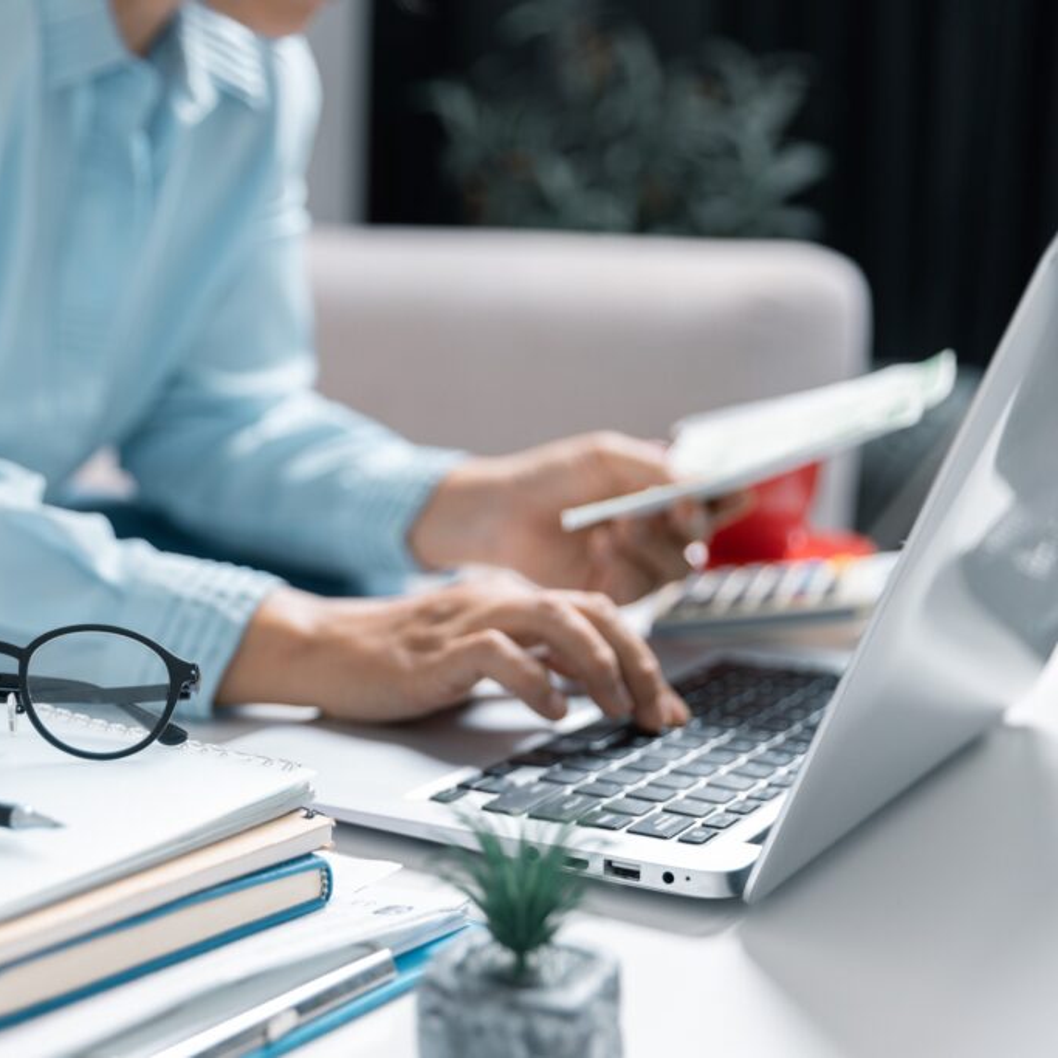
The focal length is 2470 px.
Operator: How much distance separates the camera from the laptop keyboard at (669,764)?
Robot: 39.7 inches
